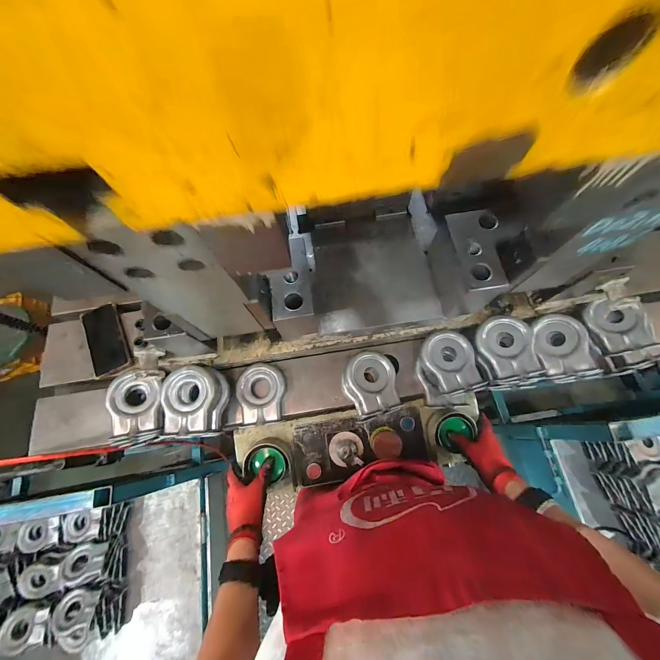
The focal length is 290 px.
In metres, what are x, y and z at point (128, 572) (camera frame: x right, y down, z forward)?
(-0.563, 0.678, 0.812)

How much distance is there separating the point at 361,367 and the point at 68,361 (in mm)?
612

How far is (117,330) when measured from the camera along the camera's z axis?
2.072ft

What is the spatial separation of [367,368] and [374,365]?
1.5 centimetres

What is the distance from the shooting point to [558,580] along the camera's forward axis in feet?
0.613

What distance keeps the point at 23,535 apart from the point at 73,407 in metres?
0.531

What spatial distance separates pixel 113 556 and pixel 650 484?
1.416 meters

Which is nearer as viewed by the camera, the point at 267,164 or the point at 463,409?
the point at 267,164

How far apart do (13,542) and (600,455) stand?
1.621m

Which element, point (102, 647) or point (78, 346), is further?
point (102, 647)

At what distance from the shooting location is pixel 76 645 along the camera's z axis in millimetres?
694

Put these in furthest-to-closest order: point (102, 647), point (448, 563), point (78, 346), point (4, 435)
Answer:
1. point (4, 435)
2. point (102, 647)
3. point (78, 346)
4. point (448, 563)

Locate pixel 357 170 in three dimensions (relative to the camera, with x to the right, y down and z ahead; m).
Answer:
(0.012, -0.070, 0.127)

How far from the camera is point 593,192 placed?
24.0cm

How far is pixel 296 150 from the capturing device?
4.57 inches

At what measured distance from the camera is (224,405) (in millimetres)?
553

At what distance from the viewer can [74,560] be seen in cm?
76.7

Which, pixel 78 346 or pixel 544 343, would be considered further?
pixel 78 346

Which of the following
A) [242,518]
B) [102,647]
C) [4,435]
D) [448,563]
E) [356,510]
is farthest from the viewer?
[4,435]

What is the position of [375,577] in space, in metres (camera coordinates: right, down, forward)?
(0.033, 0.180, 0.211)

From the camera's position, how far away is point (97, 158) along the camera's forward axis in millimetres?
106

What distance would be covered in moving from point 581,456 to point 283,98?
3.902 feet

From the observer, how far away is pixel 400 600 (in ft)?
0.637
